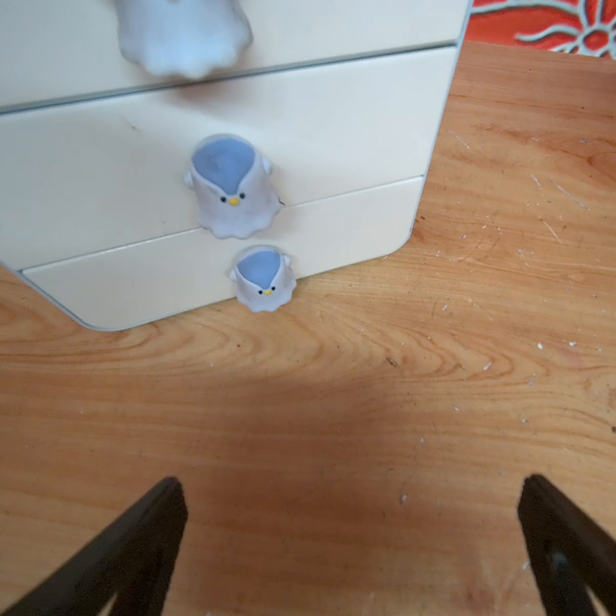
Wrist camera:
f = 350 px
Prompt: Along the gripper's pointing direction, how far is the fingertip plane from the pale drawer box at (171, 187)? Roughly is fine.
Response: 6 centimeters

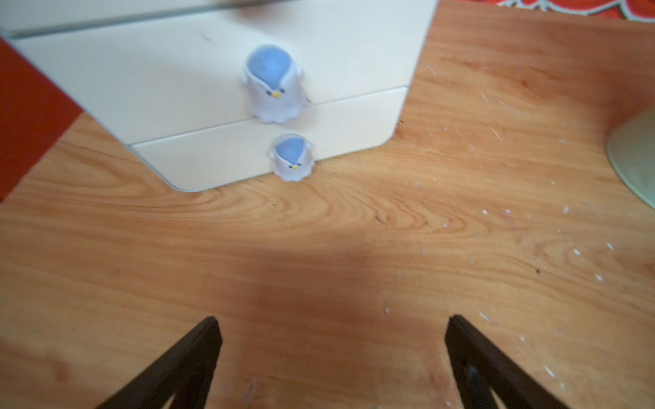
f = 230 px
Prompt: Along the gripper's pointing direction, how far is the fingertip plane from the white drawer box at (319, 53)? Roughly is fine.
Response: 7 centimeters

